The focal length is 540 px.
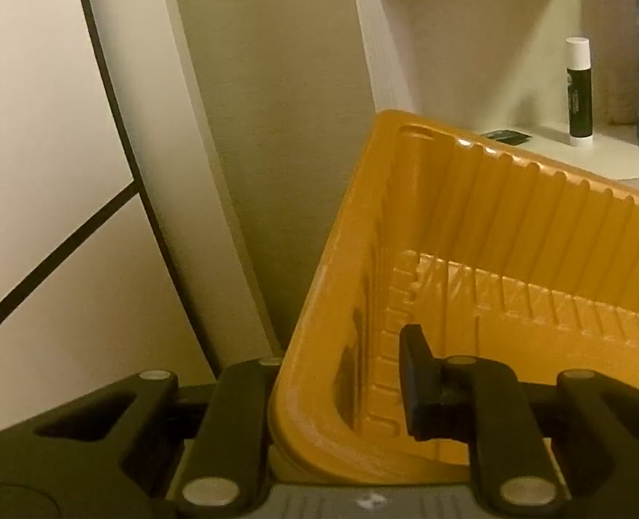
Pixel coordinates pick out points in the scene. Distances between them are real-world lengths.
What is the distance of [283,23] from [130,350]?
275 millimetres

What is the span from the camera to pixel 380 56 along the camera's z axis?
0.899 feet

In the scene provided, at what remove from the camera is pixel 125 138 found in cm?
39.9

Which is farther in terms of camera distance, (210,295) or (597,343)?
(210,295)

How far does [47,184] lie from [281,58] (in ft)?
0.63

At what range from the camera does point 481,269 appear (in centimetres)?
27.9

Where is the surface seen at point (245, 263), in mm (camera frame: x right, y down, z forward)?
(-65, 4, 471)

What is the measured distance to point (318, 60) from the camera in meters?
0.38

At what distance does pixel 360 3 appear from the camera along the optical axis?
0.26 m

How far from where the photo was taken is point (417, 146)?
25.7cm

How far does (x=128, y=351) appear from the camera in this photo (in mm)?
400

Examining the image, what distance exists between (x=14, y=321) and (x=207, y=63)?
23.8 cm

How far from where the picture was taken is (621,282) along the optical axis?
0.888ft

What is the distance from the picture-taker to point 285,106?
0.41 metres

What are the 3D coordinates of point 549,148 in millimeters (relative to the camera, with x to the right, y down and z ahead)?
(150, -71, 325)

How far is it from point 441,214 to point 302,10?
0.20 metres

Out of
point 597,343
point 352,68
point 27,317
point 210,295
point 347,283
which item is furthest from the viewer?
point 210,295

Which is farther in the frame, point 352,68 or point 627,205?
point 352,68

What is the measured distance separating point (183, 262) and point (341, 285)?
1.104 ft

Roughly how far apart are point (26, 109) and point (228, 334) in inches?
10.44

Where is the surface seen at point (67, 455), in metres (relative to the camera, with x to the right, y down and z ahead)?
(-0.036, 0.029, 0.068)

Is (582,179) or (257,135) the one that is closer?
(582,179)

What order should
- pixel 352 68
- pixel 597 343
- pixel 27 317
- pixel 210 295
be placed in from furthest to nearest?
pixel 210 295
pixel 352 68
pixel 27 317
pixel 597 343
